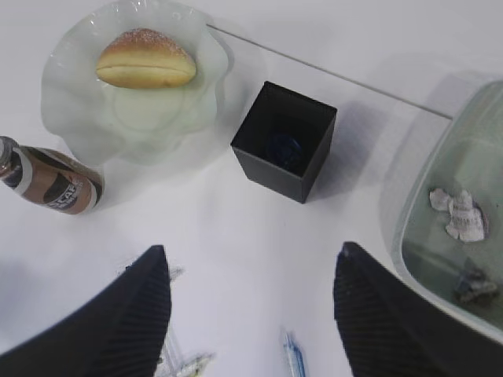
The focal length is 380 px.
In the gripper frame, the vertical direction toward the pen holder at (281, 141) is down.
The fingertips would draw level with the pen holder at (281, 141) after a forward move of 0.300 m.
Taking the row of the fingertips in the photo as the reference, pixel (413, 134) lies above it.
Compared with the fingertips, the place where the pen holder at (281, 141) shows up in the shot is higher.
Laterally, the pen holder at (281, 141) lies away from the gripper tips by 0.041 m to the right.
